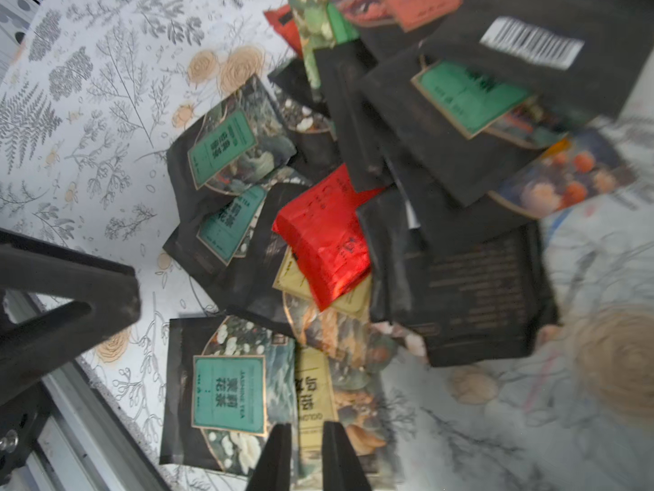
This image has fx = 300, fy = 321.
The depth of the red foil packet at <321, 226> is 15.0 centimeters.
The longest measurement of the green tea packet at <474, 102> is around 6.4 centimeters.
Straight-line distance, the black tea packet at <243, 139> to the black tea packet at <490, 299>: 16.6 centimeters.
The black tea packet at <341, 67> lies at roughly 15.3 centimeters from the camera.
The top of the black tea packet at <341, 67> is 3.1 centimeters above the tabletop.
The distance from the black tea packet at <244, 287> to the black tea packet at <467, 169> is 12.4 centimeters.
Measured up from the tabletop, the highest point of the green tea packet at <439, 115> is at 3.5 centimeters.
